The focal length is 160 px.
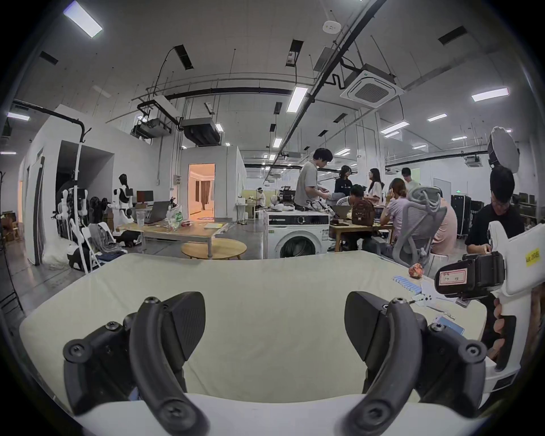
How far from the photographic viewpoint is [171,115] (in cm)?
332.9

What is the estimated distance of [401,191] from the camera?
1.28m

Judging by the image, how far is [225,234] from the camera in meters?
4.28

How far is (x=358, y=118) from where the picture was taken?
4.90 metres

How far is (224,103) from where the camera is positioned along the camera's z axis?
546.5 cm

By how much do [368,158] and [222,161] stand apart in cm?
582.1

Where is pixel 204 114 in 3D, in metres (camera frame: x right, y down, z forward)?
(-3.049, -4.673, 5.860)

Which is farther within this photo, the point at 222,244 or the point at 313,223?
the point at 222,244

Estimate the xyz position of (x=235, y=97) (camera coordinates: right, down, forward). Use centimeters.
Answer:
(-149.2, -482.6, 516.9)

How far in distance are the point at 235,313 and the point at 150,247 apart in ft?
10.49

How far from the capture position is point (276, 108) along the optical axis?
6.04 m

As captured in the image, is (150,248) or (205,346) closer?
(205,346)

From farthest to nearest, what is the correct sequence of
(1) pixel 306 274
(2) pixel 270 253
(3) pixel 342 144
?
(3) pixel 342 144 > (2) pixel 270 253 > (1) pixel 306 274

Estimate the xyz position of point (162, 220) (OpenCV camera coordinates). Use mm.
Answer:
(-1127, 14, 1402)

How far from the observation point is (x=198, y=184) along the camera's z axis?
5.82 meters

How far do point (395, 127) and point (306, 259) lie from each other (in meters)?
5.29

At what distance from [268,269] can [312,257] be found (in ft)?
1.17

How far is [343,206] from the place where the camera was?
5.682ft

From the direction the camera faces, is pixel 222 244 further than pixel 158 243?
No

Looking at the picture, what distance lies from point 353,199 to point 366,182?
186.28 inches

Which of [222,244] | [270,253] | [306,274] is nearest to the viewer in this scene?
[306,274]

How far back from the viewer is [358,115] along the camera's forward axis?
548.5 centimetres

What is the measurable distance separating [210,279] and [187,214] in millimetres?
5727
